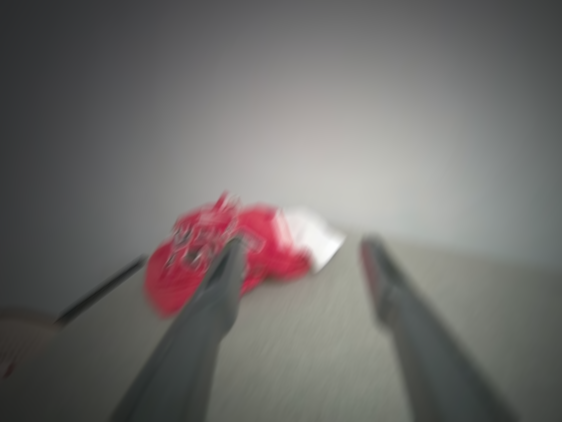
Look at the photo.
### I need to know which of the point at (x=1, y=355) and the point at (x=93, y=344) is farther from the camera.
point at (x=1, y=355)

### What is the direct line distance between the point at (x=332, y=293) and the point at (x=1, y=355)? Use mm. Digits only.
719

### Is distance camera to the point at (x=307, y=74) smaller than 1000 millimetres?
Yes

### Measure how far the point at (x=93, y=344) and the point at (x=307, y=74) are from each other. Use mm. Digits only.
557

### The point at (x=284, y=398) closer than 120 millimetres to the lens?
No

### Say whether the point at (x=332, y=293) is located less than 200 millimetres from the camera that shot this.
No

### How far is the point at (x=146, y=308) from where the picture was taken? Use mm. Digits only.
331

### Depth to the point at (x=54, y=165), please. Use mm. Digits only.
740

